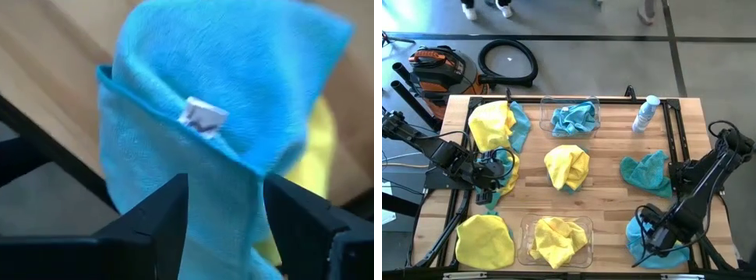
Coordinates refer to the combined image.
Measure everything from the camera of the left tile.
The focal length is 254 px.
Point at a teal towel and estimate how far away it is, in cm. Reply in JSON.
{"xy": [209, 156], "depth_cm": 12.7}
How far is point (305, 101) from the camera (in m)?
0.155
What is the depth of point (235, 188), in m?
0.135
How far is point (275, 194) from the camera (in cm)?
9.2
